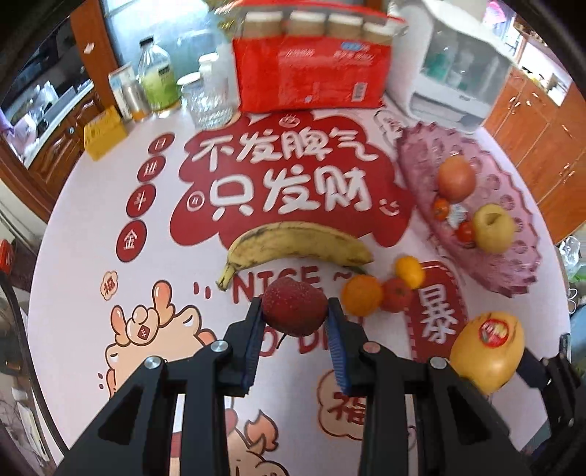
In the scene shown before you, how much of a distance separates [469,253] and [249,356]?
30.7cm

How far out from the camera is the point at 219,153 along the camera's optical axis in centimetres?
31.2

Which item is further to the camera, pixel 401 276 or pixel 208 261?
pixel 208 261

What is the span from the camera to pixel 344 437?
0.160 m

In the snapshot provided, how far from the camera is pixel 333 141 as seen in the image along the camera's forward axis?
32.6 centimetres

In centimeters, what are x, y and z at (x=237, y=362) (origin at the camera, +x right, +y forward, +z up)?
(-2.0, 7.4, -4.2)

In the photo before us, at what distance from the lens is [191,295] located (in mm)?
221

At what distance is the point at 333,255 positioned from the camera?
216 millimetres

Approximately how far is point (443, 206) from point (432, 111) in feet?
0.959

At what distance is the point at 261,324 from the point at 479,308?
28.9 centimetres

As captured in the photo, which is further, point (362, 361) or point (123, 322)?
point (123, 322)

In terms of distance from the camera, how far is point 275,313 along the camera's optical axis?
10.7cm

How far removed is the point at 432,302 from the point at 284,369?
180 millimetres

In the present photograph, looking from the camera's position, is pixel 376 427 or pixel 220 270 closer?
pixel 376 427

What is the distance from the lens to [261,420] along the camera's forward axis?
16.9cm

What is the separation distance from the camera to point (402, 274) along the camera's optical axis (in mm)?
212

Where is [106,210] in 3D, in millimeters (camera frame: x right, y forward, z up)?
(-301, 271, 62)

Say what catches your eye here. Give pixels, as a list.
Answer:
- worktop [81, 234]
